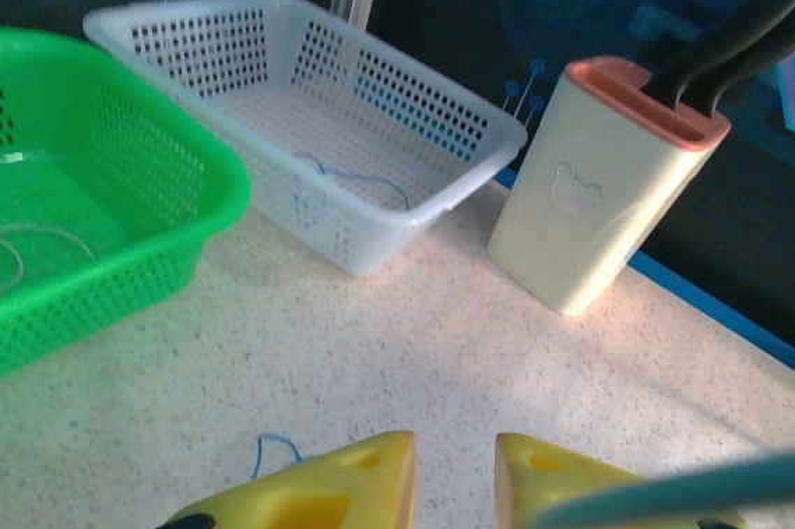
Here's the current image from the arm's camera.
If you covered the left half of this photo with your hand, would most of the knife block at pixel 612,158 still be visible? Yes.
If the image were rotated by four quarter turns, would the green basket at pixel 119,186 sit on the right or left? Left.
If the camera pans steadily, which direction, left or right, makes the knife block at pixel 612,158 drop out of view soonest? Left.
